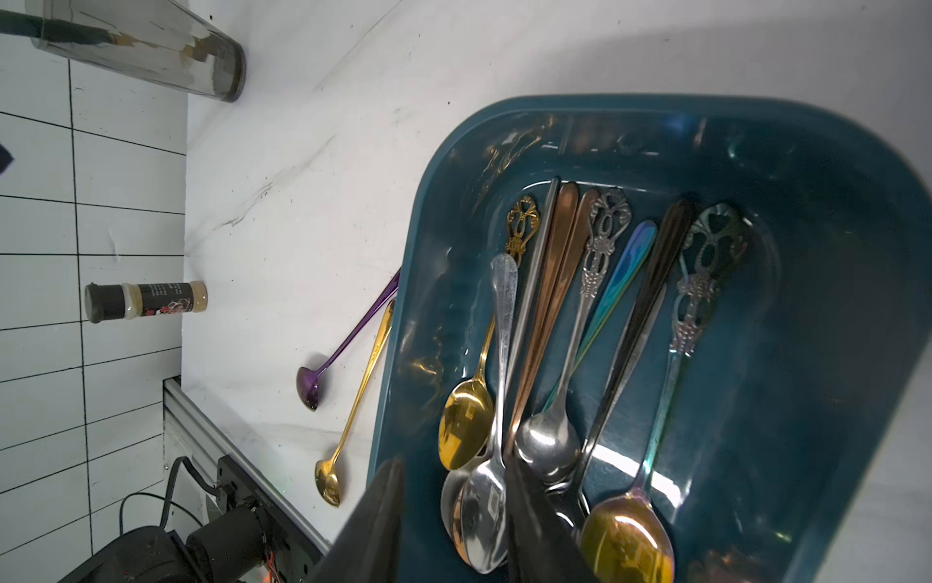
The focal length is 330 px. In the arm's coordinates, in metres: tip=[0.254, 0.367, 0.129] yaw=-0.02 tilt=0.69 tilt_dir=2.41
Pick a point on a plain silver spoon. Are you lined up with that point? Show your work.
Plain silver spoon: at (503, 328)
Where the gripper would land if it went straight down: (551, 385)
Gap right in the picture ≈ -0.030 m
Gap up in the picture ≈ 0.027 m
Picture right, in the arm's axes = (cos(yaw), sin(yaw)) = (cos(-0.02), sin(-0.02)) = (1.000, -0.020)
Picture up, in the arm's axes = (-sin(yaw), cos(yaw)) = (0.020, 1.000)
Move = gap right * picture right + gap up * picture up = -0.030 * (1.000, -0.020) + 0.027 * (0.020, 1.000) = (-0.029, 0.028) m
New position = tip + move = (0.254, 0.367) + (-0.029, 0.028) = (0.225, 0.395) m
Distance to move = sqrt((-0.029)^2 + 0.028^2) = 0.040 m
Lined up (within 0.02 m)? 0.040 >= 0.02, so no
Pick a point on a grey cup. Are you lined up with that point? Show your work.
Grey cup: at (141, 44)
Where the gripper would land if it went straight down: (551, 385)
Gap right in the picture ≈ -0.340 m
Gap up in the picture ≈ 0.245 m
Picture right, in the arm's axes = (cos(yaw), sin(yaw)) = (cos(-0.02), sin(-0.02)) = (1.000, -0.020)
Picture up, in the arm's axes = (-sin(yaw), cos(yaw)) = (0.020, 1.000)
Move = gap right * picture right + gap up * picture up = -0.340 * (1.000, -0.020) + 0.245 * (0.020, 1.000) = (-0.335, 0.252) m
New position = tip + move = (0.254, 0.367) + (-0.335, 0.252) = (-0.081, 0.619) m
Distance to move = sqrt((-0.335)^2 + 0.252^2) = 0.419 m
Lined up (within 0.02 m)? 0.419 >= 0.02, so no
